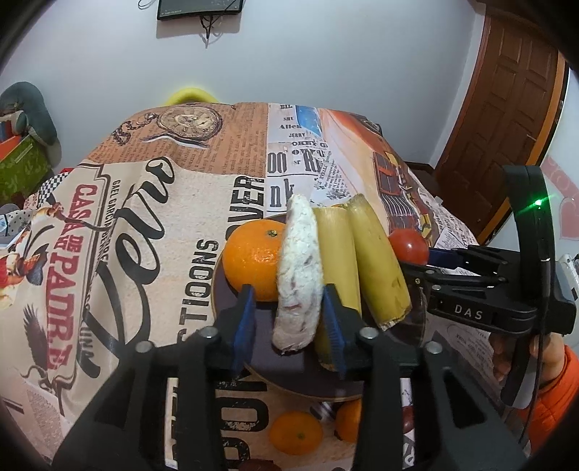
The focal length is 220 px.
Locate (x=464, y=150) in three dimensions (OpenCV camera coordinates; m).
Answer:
(1.544, -0.732, 1.417)

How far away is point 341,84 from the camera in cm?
109.6

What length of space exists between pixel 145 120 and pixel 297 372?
44.3 centimetres

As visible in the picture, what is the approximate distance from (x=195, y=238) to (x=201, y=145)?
19.1 centimetres

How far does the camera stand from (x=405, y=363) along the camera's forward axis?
0.062 m

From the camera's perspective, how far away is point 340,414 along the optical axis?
0.364 feet

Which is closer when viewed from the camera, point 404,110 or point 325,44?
point 325,44

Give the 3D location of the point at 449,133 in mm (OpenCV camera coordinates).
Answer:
(1476, -925, 1518)

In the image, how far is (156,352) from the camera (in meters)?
0.065

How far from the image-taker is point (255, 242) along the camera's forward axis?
154mm

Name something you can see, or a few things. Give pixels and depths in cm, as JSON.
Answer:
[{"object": "dark round plate", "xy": [416, 326], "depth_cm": 16.4}, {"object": "printed newspaper-collage cloth", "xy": [152, 203], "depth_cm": 22.1}]

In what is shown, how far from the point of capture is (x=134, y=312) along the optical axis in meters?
0.146

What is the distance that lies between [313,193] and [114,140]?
36.0 centimetres

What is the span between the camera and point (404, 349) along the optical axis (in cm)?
6.8

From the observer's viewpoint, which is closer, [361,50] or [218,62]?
[218,62]

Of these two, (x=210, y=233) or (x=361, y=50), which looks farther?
(x=361, y=50)

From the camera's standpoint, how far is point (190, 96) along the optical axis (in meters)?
0.875

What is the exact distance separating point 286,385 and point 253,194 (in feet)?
0.734
